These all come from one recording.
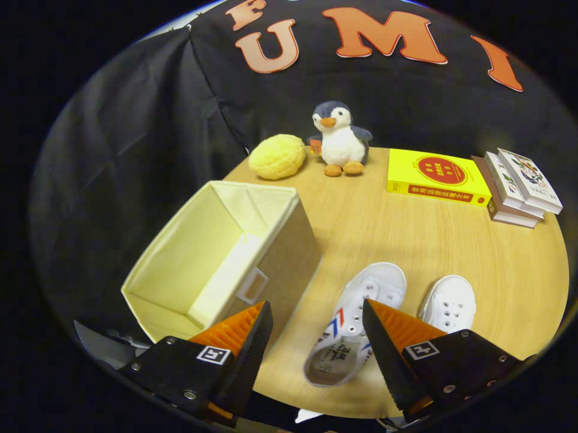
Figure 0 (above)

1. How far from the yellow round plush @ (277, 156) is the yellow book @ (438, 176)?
They're about 42.0 cm apart.
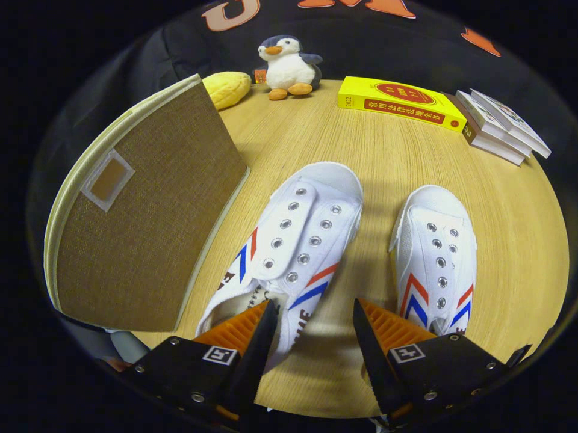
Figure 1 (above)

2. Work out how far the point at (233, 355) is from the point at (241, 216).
Straight line: 19.0 cm.
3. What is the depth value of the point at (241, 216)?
Somewhere near 23.6 cm.
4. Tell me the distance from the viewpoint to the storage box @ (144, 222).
Approximately 13.3 cm.
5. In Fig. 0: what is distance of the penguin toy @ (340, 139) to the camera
Close to 46.9 cm.
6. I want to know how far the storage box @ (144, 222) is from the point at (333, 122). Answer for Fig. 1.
Approximately 33.3 cm.
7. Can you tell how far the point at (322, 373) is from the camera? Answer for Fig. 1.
Estimated at 12.6 cm.
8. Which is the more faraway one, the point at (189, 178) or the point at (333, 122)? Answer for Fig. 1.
The point at (333, 122), it's more distant.
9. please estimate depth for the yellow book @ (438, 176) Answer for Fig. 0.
Maybe 35.9 cm.
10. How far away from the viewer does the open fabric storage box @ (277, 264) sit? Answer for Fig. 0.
The open fabric storage box @ (277, 264) sits about 21.7 cm away.
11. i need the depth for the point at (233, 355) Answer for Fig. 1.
6.2 cm, roughly.
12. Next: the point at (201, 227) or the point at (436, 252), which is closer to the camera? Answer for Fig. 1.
That would be the point at (436, 252).
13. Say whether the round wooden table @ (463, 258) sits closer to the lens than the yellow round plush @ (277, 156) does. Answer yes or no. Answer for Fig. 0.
Yes
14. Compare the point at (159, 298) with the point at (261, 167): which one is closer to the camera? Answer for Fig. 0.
The point at (159, 298) sits closer.
